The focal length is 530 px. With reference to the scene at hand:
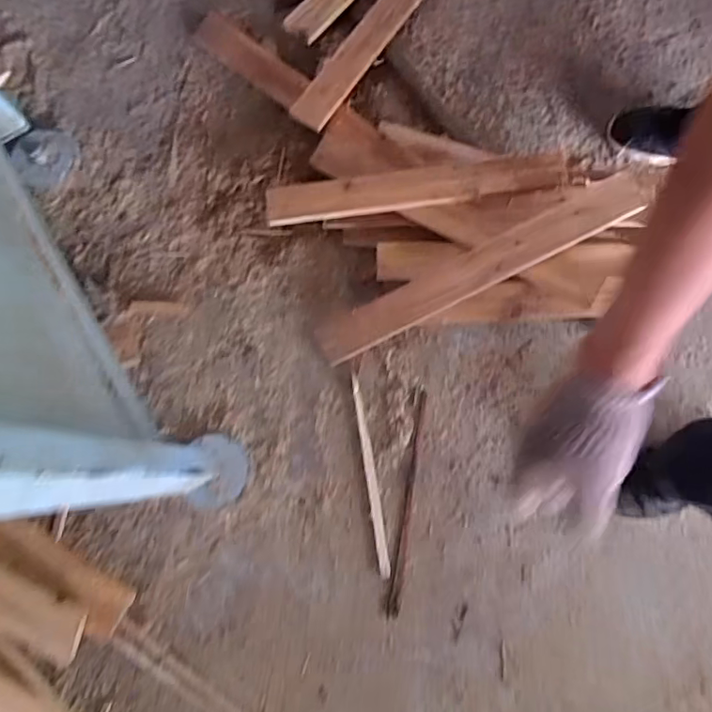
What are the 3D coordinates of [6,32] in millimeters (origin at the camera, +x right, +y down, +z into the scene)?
(-690, -639, 1044)

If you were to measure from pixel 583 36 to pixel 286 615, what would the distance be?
46.55 inches

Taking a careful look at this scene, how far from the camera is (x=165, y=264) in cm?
93.5

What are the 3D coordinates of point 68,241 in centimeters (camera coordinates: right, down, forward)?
(-51.3, -20.3, 94.3)

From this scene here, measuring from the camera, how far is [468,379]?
2.939ft

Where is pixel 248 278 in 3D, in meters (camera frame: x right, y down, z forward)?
(-0.189, -0.136, 0.930)

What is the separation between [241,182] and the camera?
0.977m

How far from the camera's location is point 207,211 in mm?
962

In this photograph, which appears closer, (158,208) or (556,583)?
(556,583)

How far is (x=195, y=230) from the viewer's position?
0.944 m

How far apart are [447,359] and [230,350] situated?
1.210 feet

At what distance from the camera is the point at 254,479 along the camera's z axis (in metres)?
0.839

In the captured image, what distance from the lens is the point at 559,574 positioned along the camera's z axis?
817mm

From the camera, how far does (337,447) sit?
0.861 meters

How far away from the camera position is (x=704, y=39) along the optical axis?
39.87 inches

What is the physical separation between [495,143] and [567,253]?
0.284 meters

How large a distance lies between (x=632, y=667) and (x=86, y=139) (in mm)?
1276

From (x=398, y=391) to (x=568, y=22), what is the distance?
0.812m

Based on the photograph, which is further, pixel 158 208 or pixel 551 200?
pixel 158 208

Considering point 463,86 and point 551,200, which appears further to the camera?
point 463,86

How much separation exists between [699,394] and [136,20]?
124.4 centimetres
